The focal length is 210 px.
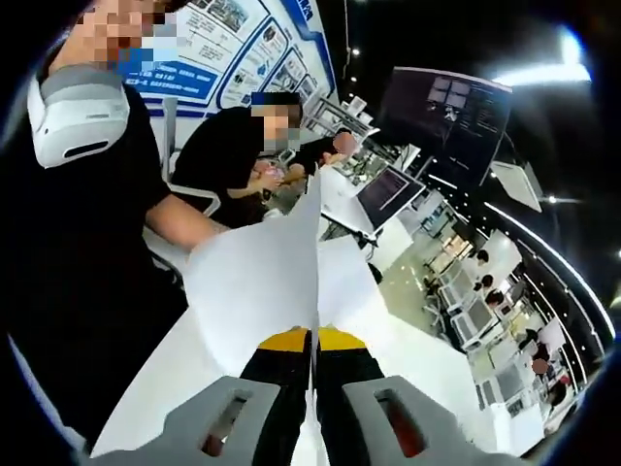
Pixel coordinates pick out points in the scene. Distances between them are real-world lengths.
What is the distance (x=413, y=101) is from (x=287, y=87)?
2645mm

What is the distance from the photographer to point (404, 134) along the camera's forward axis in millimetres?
651

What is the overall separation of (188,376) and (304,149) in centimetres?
266.4

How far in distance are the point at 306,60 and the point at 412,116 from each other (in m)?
2.71

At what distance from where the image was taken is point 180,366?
207 millimetres

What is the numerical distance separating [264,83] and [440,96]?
7.087 ft

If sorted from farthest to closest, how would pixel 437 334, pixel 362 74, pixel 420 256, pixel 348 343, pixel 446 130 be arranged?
pixel 420 256
pixel 362 74
pixel 437 334
pixel 446 130
pixel 348 343

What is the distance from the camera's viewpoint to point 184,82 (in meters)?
0.92

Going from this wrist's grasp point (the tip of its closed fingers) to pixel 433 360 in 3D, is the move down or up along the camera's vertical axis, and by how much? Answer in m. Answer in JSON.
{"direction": "down", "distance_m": 0.394}

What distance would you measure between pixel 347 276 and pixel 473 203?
5409 mm

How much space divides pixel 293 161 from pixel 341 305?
7.439 ft

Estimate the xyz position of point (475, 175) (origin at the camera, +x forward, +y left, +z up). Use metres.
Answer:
(0.420, -0.466, 0.172)

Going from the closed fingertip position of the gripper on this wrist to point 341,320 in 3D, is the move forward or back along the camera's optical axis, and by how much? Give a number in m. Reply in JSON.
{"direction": "forward", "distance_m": 0.138}

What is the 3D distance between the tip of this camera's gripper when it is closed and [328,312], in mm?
163

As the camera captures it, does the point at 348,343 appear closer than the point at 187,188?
Yes

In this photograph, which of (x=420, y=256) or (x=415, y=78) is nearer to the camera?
(x=415, y=78)

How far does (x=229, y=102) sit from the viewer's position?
1618 mm

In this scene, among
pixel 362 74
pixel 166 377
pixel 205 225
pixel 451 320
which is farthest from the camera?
pixel 362 74

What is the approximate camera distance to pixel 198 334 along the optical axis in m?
0.27

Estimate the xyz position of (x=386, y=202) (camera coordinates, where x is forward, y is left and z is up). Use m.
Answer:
(0.678, -0.264, 0.118)

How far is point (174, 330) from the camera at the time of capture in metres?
0.24

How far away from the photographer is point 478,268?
89.68 inches

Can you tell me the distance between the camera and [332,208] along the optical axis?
672 mm

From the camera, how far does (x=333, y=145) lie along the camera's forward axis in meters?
2.28

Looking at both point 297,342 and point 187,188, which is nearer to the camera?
point 297,342

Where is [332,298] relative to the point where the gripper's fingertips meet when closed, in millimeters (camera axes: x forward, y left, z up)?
(164, -20, -37)

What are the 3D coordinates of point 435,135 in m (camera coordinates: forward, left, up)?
(0.529, -0.412, 0.335)
